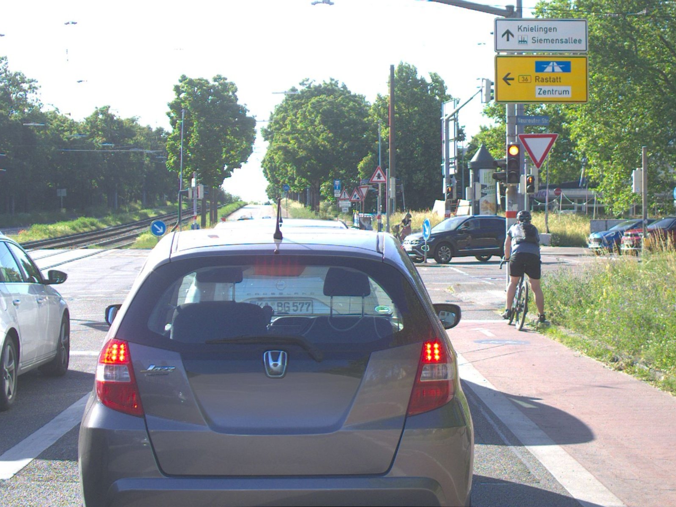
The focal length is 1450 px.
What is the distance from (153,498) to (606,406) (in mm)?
7573

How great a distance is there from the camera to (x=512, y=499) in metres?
8.24

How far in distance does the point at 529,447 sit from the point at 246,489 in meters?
4.77

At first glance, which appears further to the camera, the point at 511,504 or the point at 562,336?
the point at 562,336

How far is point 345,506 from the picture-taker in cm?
575

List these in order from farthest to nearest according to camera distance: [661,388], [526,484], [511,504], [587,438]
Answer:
[661,388] > [587,438] > [526,484] > [511,504]

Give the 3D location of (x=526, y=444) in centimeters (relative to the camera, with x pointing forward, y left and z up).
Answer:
(1041, -136, -136)

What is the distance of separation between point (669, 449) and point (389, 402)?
497 centimetres

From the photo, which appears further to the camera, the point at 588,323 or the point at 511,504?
the point at 588,323

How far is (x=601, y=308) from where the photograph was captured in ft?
62.7

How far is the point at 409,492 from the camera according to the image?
5.76 m

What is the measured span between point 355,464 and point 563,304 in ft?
55.3

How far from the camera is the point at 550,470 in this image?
9.12 meters

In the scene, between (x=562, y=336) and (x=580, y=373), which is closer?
(x=580, y=373)

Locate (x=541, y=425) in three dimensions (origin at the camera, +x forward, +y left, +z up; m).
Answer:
(11.25, -1.58, -1.33)

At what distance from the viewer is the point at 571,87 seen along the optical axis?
29981 mm

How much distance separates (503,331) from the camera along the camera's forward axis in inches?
806

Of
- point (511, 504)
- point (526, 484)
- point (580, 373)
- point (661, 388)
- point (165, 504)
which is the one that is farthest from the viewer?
point (580, 373)

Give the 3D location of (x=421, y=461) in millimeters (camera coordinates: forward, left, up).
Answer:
(5824, -334, -829)

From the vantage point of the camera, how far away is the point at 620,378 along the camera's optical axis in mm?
14747

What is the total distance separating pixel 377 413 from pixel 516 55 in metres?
24.8

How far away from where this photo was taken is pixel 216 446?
5705 mm

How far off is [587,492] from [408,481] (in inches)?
119
